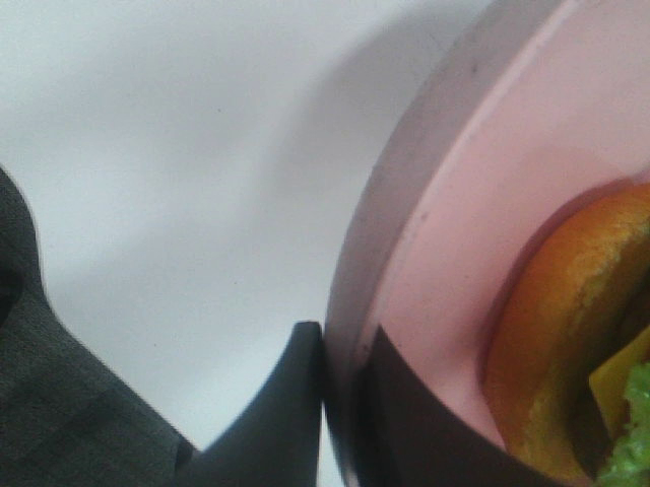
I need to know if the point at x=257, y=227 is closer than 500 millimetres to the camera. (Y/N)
Y.
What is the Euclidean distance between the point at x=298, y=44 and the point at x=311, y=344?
It comes to 130 millimetres.
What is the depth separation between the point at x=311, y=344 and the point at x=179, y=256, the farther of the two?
99 millimetres farther.
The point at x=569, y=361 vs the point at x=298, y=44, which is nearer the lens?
Pretty sure it's the point at x=569, y=361.
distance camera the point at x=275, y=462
The depth is 64 millimetres.
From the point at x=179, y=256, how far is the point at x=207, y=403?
Around 80 millimetres, point to point.
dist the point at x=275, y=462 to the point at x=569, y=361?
Roughly 107 millimetres.
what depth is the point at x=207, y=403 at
It's 239 millimetres away.
